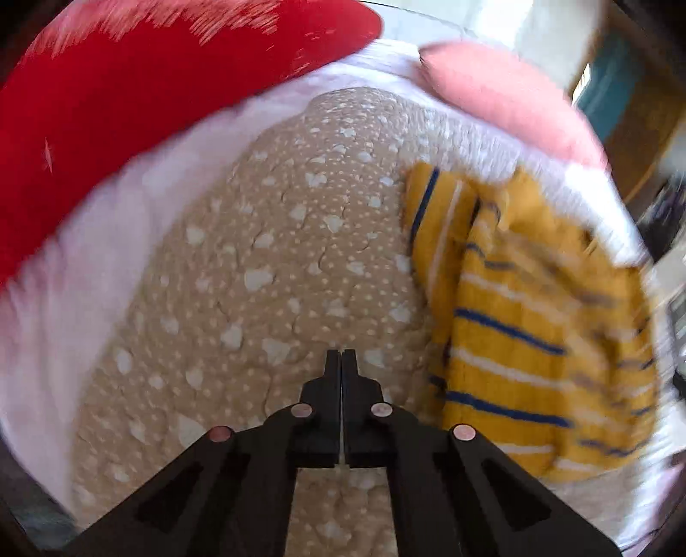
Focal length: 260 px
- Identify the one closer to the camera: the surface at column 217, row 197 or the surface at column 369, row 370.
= surface at column 369, row 370
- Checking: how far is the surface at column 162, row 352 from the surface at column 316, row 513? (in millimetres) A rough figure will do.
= 113
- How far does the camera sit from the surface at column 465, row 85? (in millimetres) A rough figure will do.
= 282
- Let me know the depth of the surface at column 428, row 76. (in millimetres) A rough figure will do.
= 314
